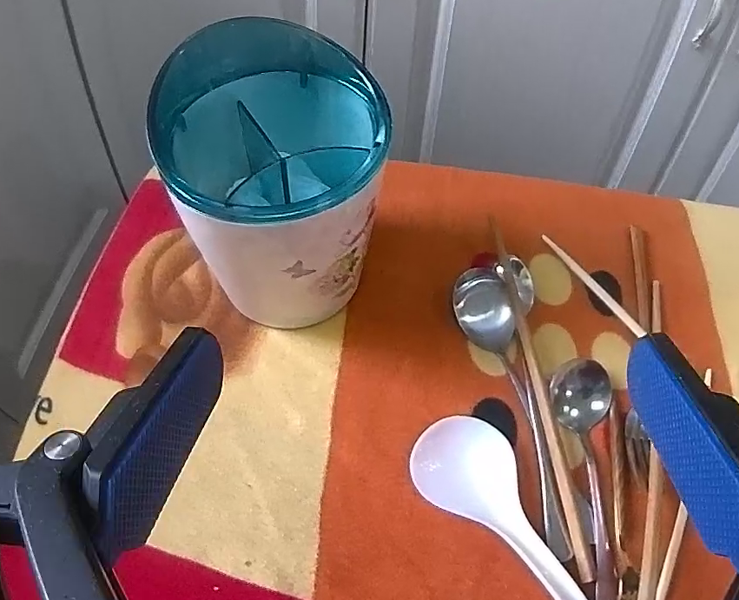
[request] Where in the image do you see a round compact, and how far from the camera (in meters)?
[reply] not found
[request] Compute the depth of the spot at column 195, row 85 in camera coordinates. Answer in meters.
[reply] 0.262
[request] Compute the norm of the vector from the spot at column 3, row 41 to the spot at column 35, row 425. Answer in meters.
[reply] 0.528
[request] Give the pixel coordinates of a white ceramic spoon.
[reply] column 493, row 491
